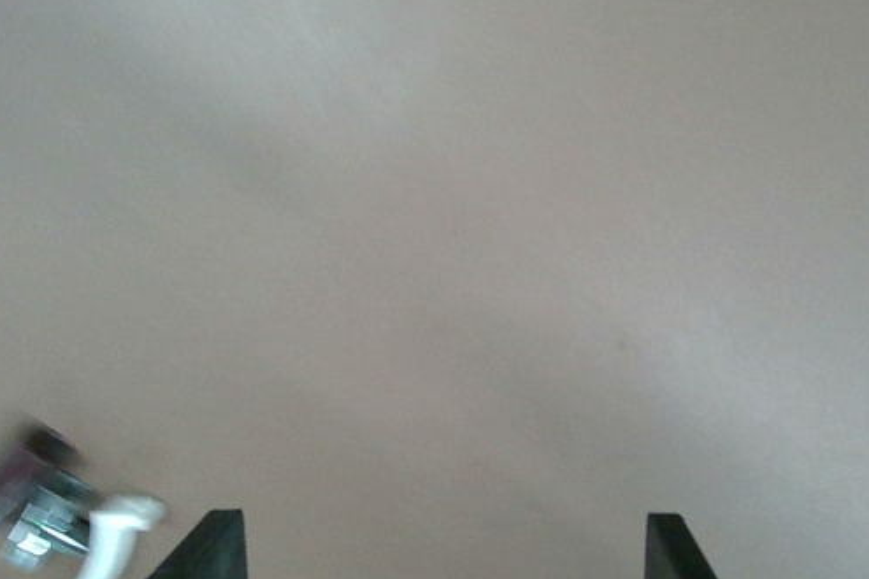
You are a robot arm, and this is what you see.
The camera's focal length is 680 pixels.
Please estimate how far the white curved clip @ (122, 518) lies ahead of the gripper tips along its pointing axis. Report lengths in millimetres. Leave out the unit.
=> 228
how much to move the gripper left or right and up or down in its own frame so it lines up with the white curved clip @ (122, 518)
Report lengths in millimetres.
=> left: 207, then down: 91
